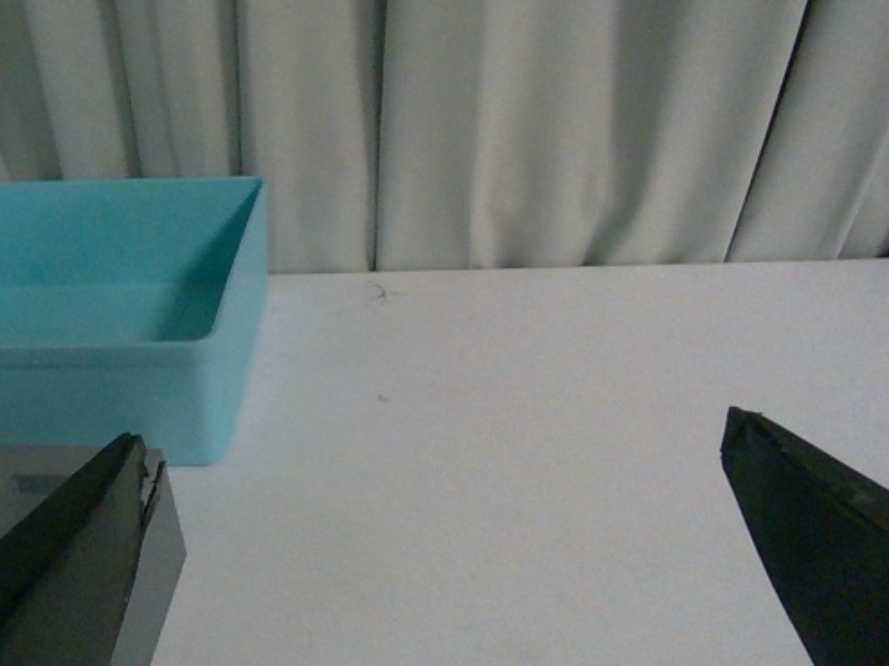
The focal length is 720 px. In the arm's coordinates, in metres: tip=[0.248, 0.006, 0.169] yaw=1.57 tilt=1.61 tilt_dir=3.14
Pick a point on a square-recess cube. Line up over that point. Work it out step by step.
Square-recess cube: at (144, 603)
Spot straight below the gripper: below the picture
Error right in the picture ≈ -0.113 m
Error up in the picture ≈ 0.151 m
Picture right, in the arm's axes = (cos(yaw), sin(yaw)) = (cos(1.57), sin(1.57)) = (0.001, 1.000)
Picture up, in the arm's axes = (-sin(yaw), cos(yaw)) = (-1.000, 0.001)
Move = error right · picture right + error up · picture up = -0.113 · (0.001, 1.000) + 0.151 · (-1.000, 0.001) = (-0.151, -0.113) m
Target = tip + move = (0.248, 0.006) + (-0.151, -0.113) = (0.097, -0.107) m
Distance to move = √((-0.151)² + (-0.113)²) = 0.189 m
Lined up to begin with (within 0.02 m)? 0.189 ≥ 0.02, so no
